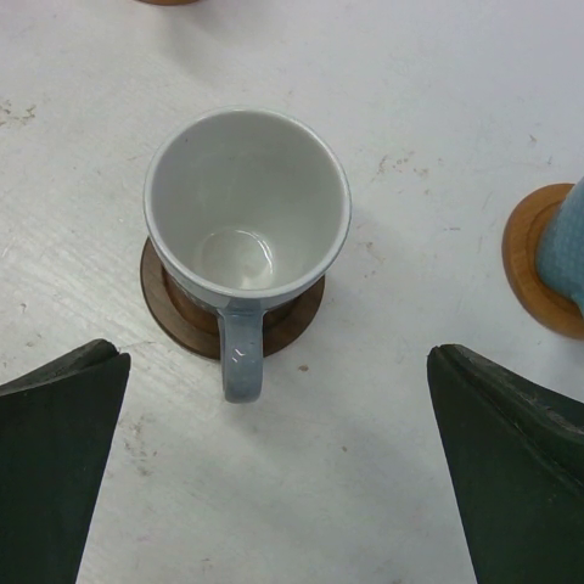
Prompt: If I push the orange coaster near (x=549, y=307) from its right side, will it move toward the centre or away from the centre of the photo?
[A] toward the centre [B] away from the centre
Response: [A]

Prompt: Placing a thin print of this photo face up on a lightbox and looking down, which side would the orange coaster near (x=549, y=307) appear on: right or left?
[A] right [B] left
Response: [A]

